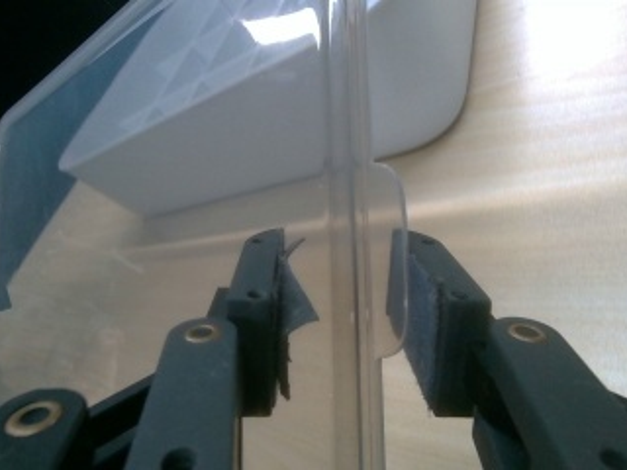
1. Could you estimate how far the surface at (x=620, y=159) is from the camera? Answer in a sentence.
The z-distance from the camera to the surface at (x=620, y=159) is 167 millimeters.
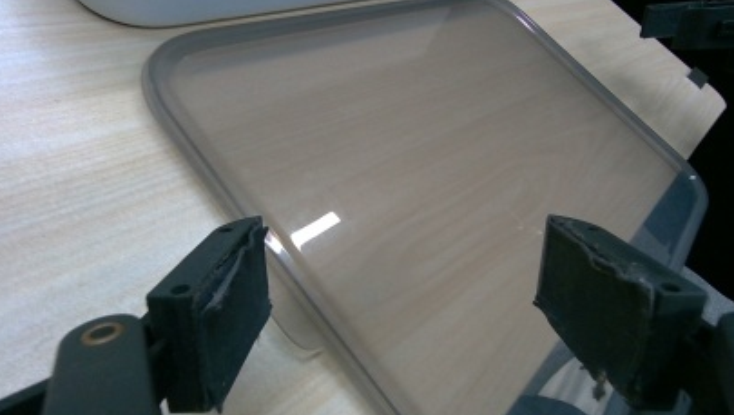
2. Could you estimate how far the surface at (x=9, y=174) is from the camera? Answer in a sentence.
The z-distance from the camera to the surface at (x=9, y=174) is 126 millimeters.
